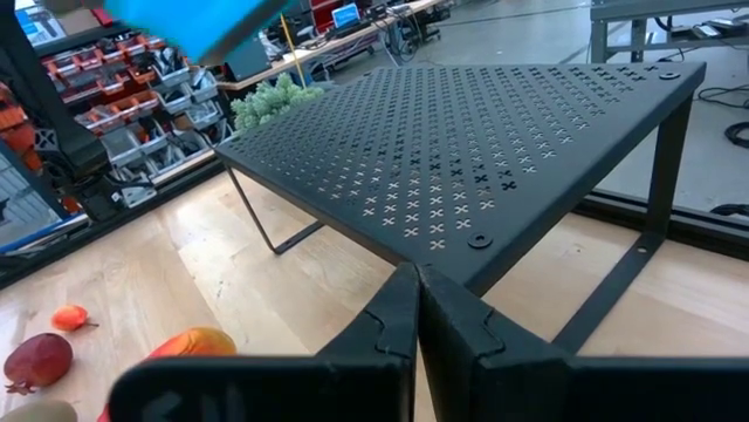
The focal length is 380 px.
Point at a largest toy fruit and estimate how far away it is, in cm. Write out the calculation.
Location: (38, 363)
Edge pixels: (26, 340), (46, 386)
Apparent size = sqrt((46 - 26)**2 + (386 - 340)**2) = 50 px
Physical size ~ 4.7 cm
Depth = focal length * physical size / apparent size = 380 * 4.7 / 50 = 35.7 cm
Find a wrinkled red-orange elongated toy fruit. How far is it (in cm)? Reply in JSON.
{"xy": [201, 341], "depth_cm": 28.4}
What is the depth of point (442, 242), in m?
0.153
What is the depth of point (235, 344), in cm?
33.3
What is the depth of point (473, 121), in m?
0.240
